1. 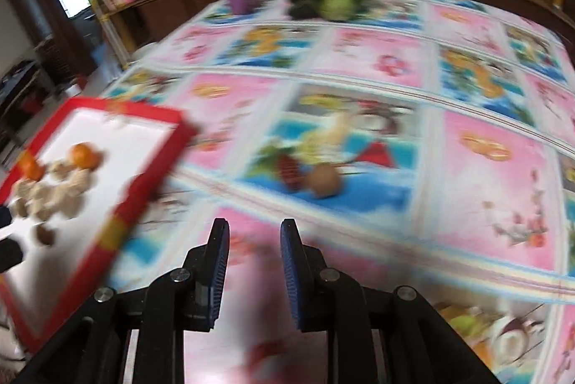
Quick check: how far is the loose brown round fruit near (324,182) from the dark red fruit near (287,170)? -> Approx. 2.8cm.
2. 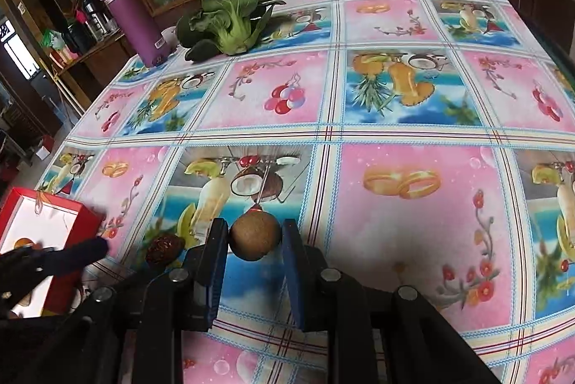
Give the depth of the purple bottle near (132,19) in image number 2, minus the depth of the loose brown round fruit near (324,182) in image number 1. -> 22.7cm.
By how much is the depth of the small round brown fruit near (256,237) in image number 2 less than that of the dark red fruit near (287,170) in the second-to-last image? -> 6.0cm.
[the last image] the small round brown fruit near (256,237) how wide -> Approx. 2.5cm.
